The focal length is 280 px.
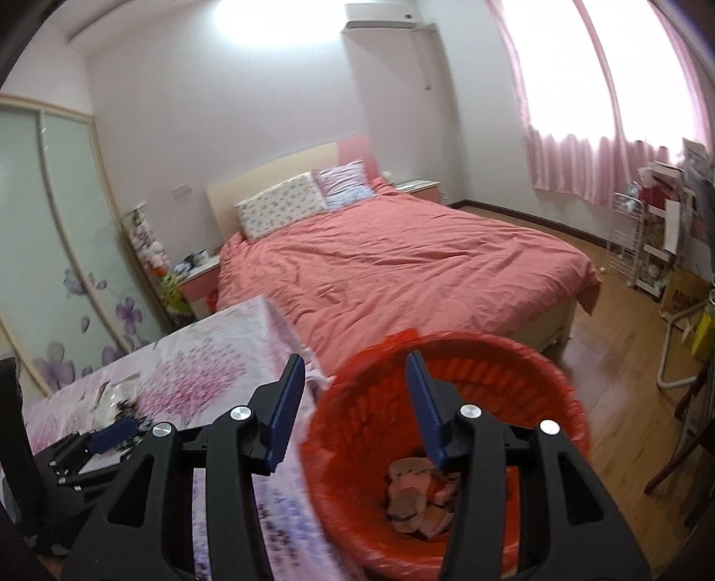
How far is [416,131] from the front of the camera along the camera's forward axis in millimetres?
2441

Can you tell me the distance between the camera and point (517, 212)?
7.621 feet

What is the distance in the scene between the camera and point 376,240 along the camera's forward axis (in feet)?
4.520

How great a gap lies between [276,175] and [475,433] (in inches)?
92.19

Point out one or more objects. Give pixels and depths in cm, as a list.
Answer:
- bin (488, 380): 31.5 cm

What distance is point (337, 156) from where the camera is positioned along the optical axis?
2196 millimetres

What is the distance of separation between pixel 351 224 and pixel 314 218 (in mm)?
432

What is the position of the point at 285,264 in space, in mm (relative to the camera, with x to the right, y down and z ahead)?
(-378, -140, 1406)

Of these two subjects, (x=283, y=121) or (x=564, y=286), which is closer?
(x=564, y=286)

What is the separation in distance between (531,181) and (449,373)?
7.994 ft

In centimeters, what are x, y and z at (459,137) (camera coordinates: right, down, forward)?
(113.1, -171.3, 258.4)

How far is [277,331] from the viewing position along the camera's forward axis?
487 mm

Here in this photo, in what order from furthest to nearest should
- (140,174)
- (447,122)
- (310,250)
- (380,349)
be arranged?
(447,122) > (140,174) > (310,250) > (380,349)

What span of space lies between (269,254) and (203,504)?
1560 mm

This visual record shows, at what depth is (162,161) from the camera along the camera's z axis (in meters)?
1.694

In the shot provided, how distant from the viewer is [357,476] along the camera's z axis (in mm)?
285

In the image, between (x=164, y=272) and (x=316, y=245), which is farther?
(x=164, y=272)

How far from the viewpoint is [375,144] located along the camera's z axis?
7.735 feet
